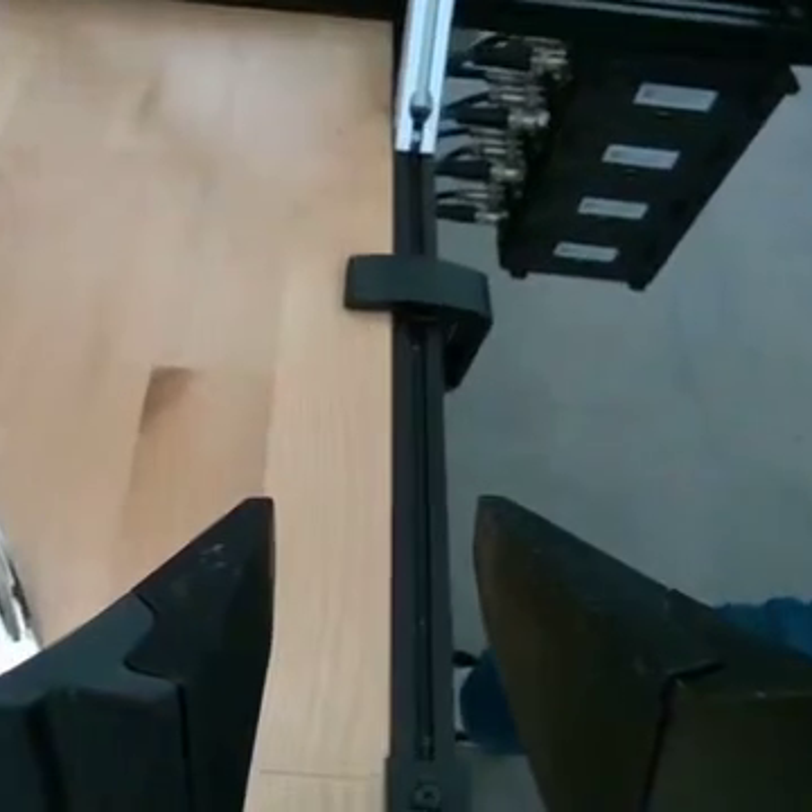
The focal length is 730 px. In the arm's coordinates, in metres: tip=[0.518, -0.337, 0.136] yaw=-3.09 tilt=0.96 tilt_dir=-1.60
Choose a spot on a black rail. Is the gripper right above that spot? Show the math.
Black rail: at (416, 452)
Spot straight below the gripper: (292, 725)
Gap right in the picture ≈ 0.044 m
Gap up in the picture ≈ 0.094 m
Picture right, in the arm's axes = (cos(yaw), sin(yaw)) = (cos(-3.09), sin(-3.09)) = (-0.999, -0.052)
Picture up, in the arm's axes = (-sin(yaw), cos(yaw)) = (0.052, -0.999)
Move = gap right × picture right + gap up × picture up = 0.044 × (-0.999, -0.052) + 0.094 × (0.052, -0.999) = (-0.039, -0.096) m
Target = tip + move = (0.518, -0.337) + (-0.039, -0.096) = (0.479, -0.433) m
Distance to move = √((-0.039)² + (-0.096)²) = 0.104 m
Lined up (within 0.02 m)? 0.104 ≥ 0.02, so no
